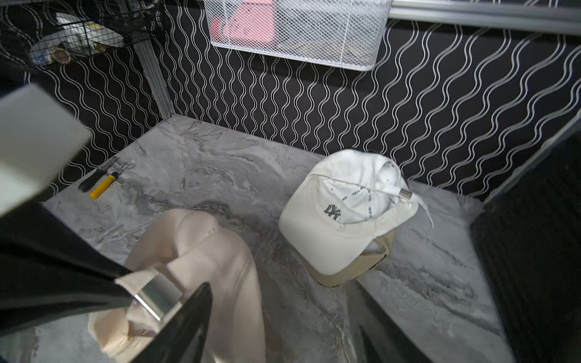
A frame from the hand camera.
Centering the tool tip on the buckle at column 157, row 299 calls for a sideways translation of 7 cm to the left.
